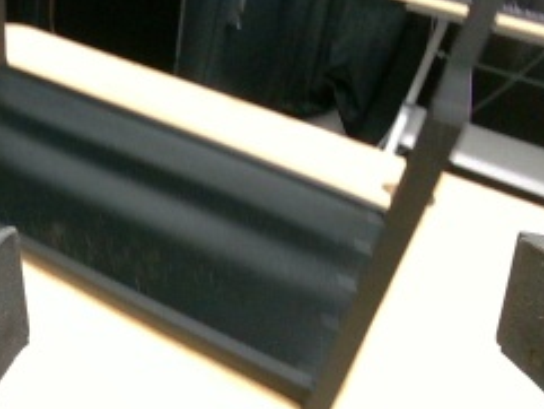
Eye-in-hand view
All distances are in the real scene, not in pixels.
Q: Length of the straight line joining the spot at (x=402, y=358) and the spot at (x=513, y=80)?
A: About 135.2 centimeters.
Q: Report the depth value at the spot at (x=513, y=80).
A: About 142.9 centimeters.
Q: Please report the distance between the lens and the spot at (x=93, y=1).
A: About 121.4 centimeters.
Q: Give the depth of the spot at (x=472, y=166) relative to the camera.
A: About 143.2 centimeters.
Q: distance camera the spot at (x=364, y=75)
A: About 171.2 centimeters.
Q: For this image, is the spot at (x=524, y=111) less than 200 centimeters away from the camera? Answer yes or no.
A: Yes.
